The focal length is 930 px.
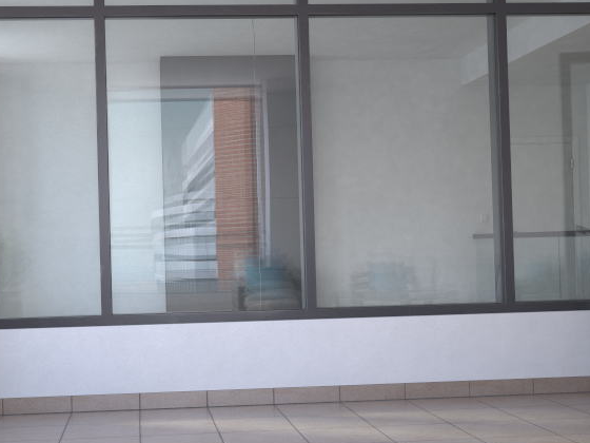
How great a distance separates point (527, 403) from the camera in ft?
18.1

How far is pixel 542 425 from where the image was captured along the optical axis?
484 centimetres

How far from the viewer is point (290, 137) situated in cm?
572

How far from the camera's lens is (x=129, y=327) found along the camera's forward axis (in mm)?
5451

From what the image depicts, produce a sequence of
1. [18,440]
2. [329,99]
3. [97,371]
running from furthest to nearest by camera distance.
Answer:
[329,99] → [97,371] → [18,440]

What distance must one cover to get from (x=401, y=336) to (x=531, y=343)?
808 millimetres

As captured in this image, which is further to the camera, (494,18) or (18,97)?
(494,18)

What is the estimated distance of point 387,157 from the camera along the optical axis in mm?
5815

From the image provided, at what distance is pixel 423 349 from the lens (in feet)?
18.8

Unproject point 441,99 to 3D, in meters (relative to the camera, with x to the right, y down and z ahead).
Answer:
(0.90, -0.75, 5.88)

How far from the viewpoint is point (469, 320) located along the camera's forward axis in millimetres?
5800

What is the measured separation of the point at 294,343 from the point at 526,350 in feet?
4.69

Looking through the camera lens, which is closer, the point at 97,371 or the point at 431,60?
the point at 97,371

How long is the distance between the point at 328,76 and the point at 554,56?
1.44 m

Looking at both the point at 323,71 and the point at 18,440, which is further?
the point at 323,71

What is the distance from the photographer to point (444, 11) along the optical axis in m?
5.88

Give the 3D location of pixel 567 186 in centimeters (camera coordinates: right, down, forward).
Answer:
(168, -22, 600)

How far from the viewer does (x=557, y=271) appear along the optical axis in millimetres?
5967

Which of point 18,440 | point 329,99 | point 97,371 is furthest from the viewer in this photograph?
point 329,99

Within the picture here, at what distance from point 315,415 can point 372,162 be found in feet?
5.21

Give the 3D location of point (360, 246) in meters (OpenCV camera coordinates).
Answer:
(0.40, 0.15, 5.77)

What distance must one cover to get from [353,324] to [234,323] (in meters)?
0.72

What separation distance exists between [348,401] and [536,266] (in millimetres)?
1449
